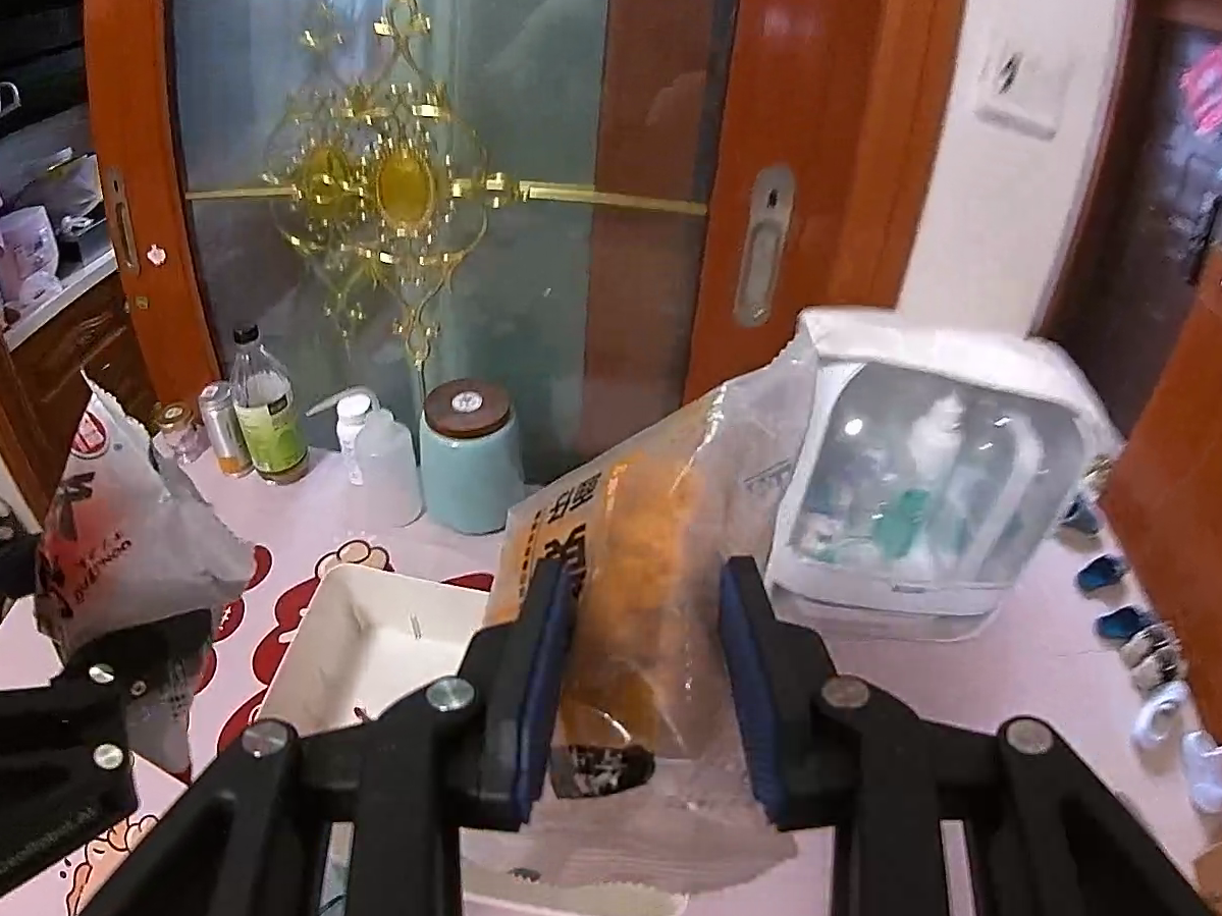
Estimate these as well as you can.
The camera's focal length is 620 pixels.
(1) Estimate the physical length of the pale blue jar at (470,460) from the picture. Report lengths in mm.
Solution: It's 164 millimeters long.
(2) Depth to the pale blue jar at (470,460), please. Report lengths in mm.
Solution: 576 millimeters, roughly.
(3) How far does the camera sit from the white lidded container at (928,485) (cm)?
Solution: 48.2 centimeters or so.
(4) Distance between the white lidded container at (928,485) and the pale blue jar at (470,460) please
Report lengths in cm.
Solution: About 41.5 centimeters, straight-line.
